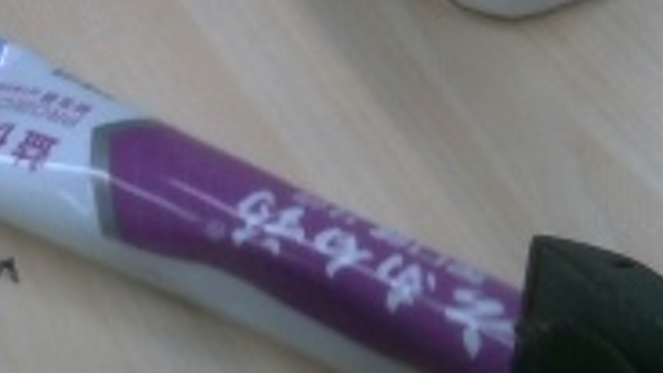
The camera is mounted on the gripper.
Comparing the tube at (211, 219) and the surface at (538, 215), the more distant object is the surface at (538, 215).
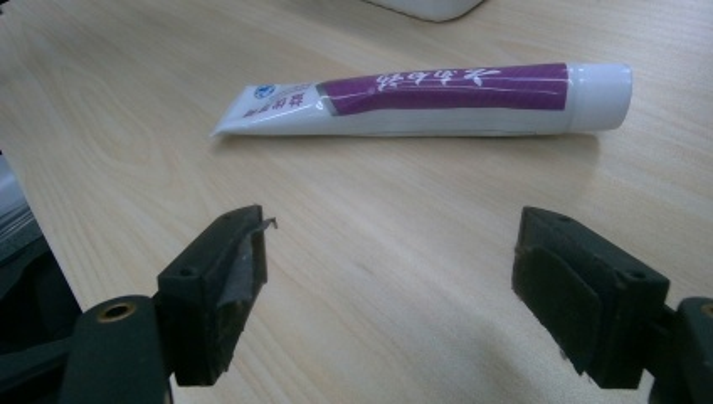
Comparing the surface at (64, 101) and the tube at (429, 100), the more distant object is the surface at (64, 101).
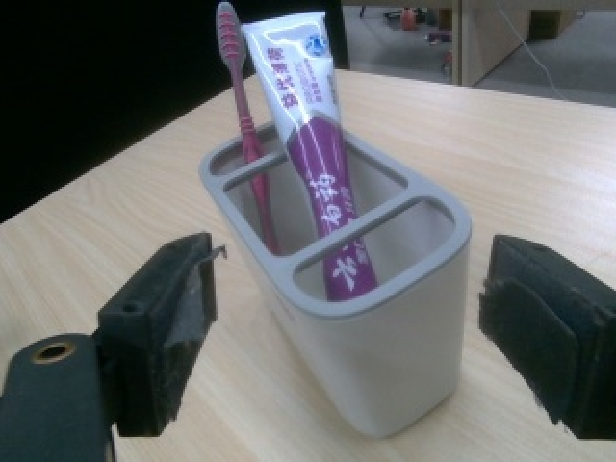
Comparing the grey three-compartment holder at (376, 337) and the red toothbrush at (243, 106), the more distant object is the red toothbrush.
